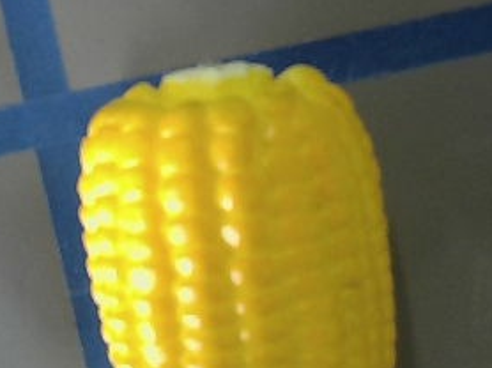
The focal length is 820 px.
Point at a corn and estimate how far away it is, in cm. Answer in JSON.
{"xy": [234, 222], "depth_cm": 12.4}
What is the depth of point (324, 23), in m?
0.167
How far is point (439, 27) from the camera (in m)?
0.166
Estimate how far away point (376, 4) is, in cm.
16.6
